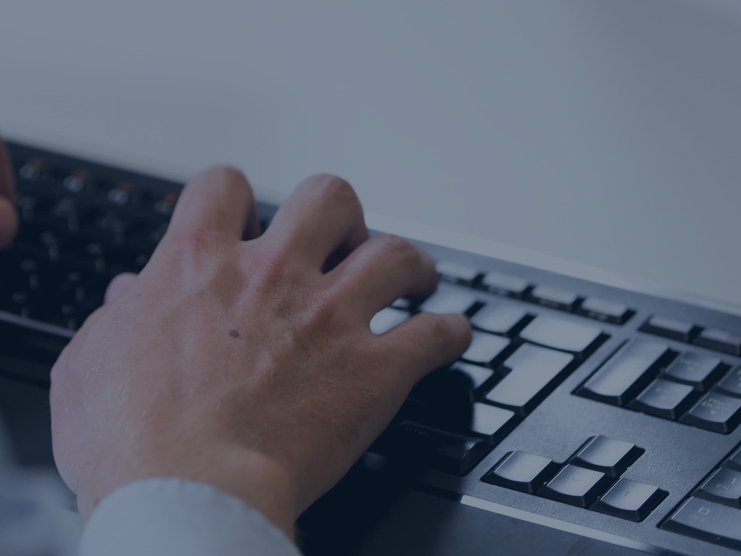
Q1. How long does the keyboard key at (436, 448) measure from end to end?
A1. 2.8 cm.

